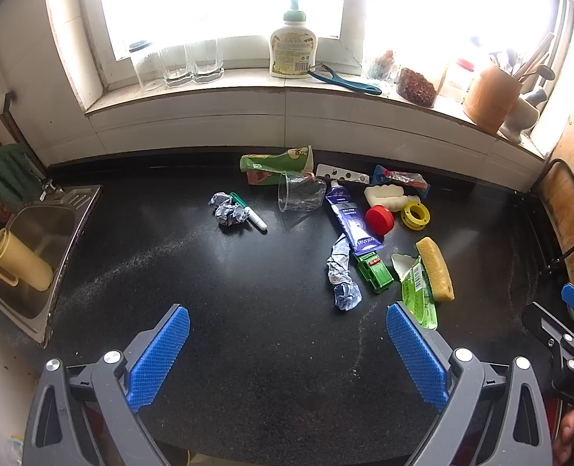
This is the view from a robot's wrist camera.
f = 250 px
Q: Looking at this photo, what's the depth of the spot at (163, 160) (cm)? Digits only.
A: 47.7
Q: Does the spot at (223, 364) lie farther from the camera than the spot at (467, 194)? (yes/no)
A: No.
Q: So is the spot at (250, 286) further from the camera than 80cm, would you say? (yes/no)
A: No.
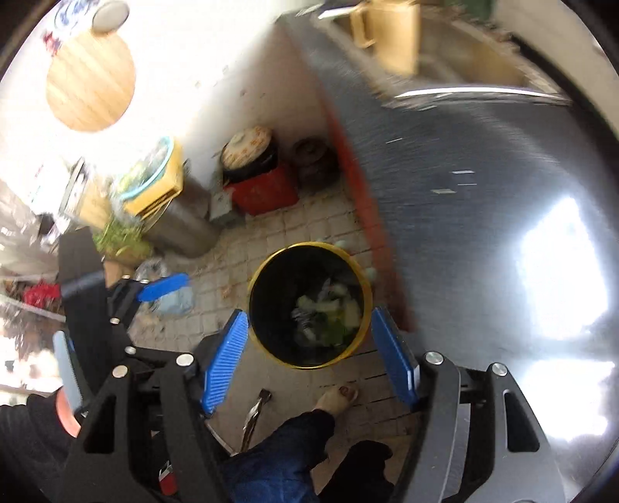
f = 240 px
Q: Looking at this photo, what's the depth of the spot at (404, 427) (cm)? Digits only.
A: 67.5
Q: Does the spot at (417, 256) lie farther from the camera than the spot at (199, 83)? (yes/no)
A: No.
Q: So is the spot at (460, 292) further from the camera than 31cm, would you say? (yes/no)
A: No.
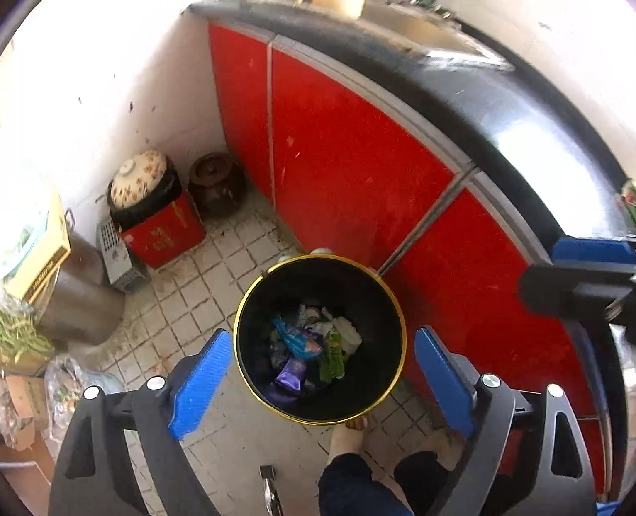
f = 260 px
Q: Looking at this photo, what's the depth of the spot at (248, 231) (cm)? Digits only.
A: 95.3
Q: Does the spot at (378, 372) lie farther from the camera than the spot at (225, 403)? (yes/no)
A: No.
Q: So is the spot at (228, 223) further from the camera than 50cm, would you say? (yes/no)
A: Yes.
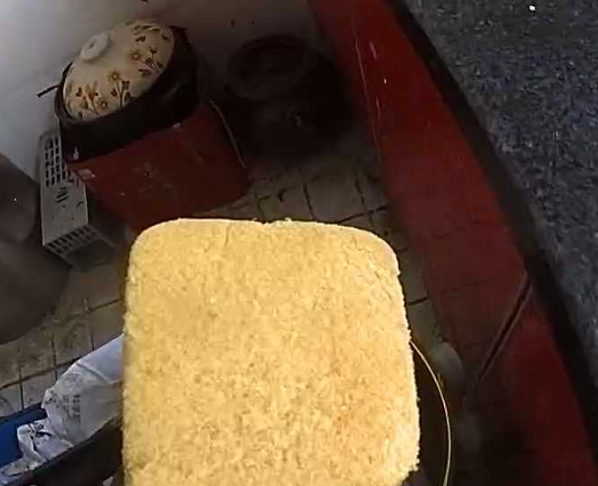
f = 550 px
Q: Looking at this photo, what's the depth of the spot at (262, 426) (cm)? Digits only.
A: 10.6
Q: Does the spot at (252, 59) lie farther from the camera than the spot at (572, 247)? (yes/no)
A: Yes.
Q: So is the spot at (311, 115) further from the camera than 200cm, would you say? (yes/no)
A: No.
